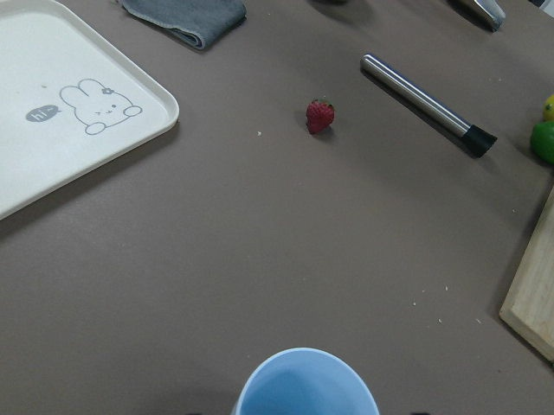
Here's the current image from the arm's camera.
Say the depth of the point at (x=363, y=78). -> Looks like 21.6 in.
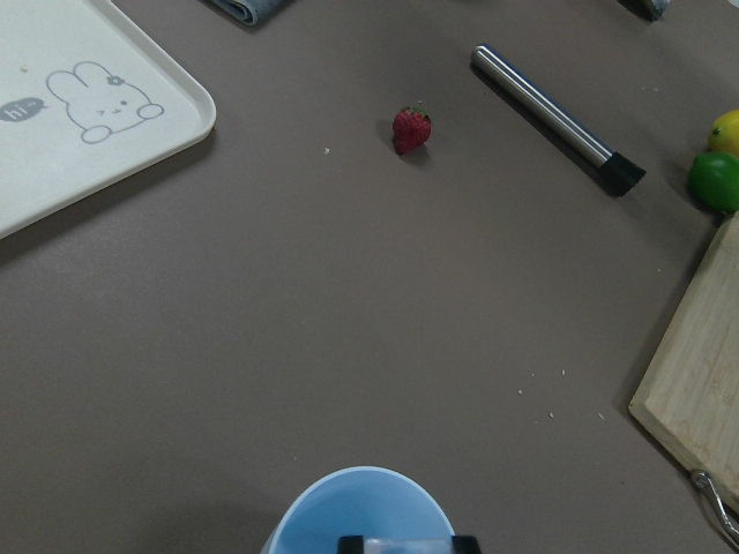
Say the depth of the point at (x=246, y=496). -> Looks like 10.5 in.
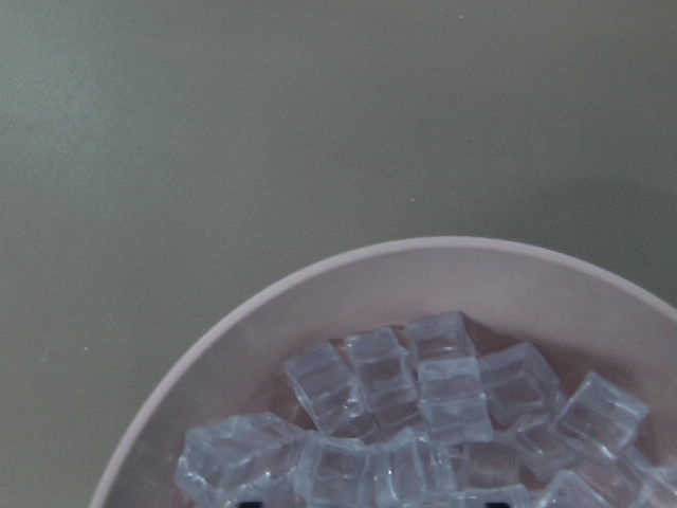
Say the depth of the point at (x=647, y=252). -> Looks like 9.8 in.
